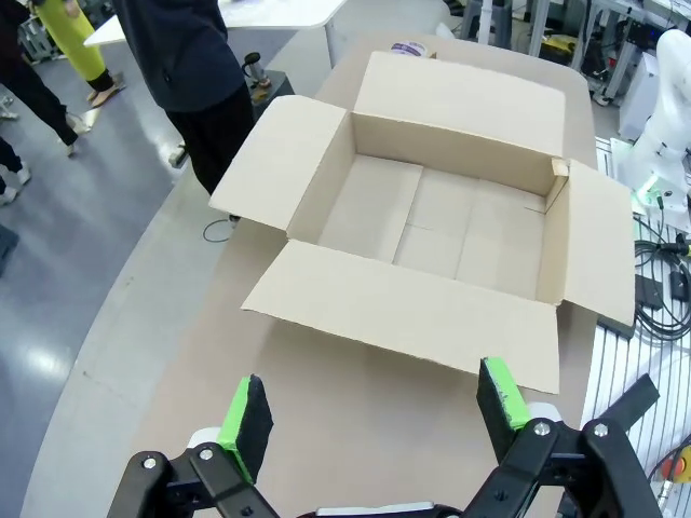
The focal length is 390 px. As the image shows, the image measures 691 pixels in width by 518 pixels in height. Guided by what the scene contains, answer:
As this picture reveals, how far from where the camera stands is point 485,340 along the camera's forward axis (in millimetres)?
377

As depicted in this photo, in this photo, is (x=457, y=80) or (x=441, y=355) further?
(x=457, y=80)

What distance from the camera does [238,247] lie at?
617 millimetres

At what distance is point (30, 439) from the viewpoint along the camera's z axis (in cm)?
128.6

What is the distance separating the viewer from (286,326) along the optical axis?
1.796 feet

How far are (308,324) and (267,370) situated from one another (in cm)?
17.7

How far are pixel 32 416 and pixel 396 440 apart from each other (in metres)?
1.864

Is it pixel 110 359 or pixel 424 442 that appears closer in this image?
pixel 424 442

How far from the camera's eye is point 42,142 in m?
2.351

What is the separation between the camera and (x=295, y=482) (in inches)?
17.51

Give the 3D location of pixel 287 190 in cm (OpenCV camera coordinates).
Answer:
(-7.5, -9.9, 51.9)

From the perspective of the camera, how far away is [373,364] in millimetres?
511

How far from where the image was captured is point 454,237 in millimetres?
582

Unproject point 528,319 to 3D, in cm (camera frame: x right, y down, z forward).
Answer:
(20.7, 6.3, 40.1)

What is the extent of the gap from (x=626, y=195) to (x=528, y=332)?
0.310 metres

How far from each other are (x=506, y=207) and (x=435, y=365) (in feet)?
0.941

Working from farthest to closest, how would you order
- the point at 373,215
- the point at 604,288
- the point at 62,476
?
1. the point at 62,476
2. the point at 373,215
3. the point at 604,288

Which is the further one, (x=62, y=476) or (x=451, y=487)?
(x=62, y=476)

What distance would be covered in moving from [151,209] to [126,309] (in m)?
0.548

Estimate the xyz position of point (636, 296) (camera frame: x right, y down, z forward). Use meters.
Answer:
(0.588, 0.065, 0.627)

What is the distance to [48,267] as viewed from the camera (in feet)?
5.750

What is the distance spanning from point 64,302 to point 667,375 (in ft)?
7.637

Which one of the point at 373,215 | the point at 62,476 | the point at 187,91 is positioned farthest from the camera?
the point at 62,476
